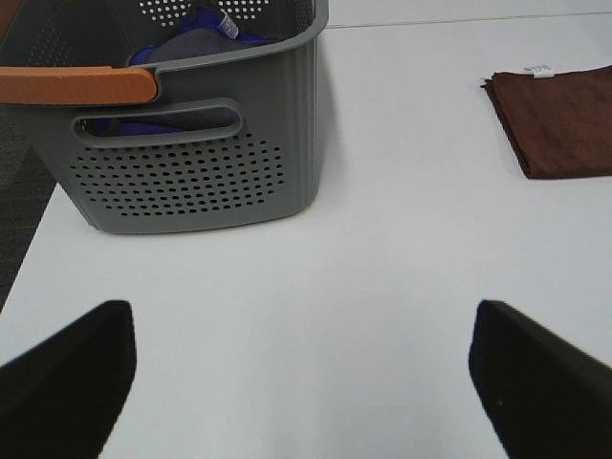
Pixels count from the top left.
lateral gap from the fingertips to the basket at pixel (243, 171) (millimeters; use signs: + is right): -46
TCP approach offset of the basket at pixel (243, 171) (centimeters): 27
